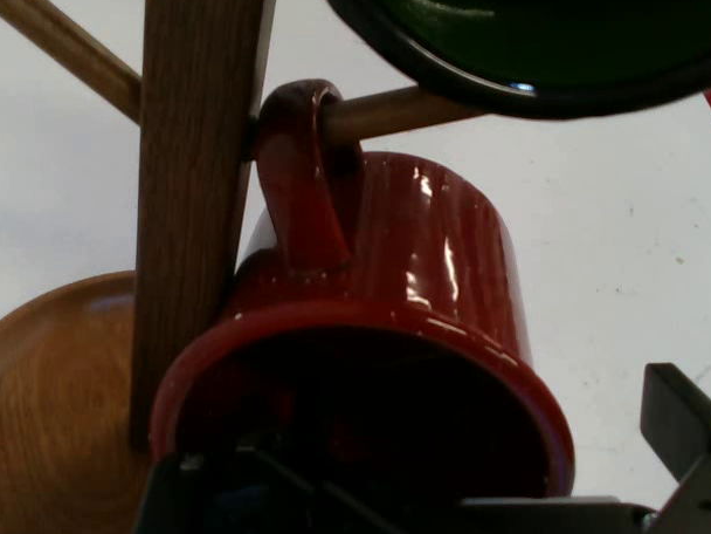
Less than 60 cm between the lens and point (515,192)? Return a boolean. True
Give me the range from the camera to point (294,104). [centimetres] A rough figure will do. 16 cm.
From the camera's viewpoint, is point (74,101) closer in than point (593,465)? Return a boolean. False
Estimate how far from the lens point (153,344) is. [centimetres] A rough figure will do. 20 cm.
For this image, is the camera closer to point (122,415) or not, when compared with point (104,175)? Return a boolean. True
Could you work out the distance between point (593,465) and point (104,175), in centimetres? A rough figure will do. 27 cm.
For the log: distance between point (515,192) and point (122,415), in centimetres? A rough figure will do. 28 cm.
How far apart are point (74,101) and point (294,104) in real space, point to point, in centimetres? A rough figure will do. 30 cm.
